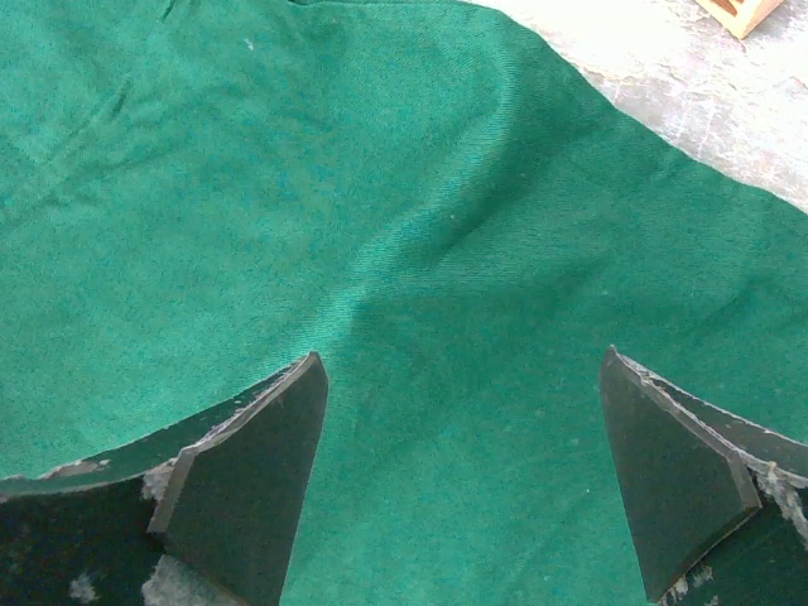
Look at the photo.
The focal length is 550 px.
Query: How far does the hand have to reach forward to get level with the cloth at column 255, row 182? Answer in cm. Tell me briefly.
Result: Roughly 10.9 cm ahead of the tips.
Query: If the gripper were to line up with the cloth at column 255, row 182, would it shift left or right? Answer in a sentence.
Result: That's left.
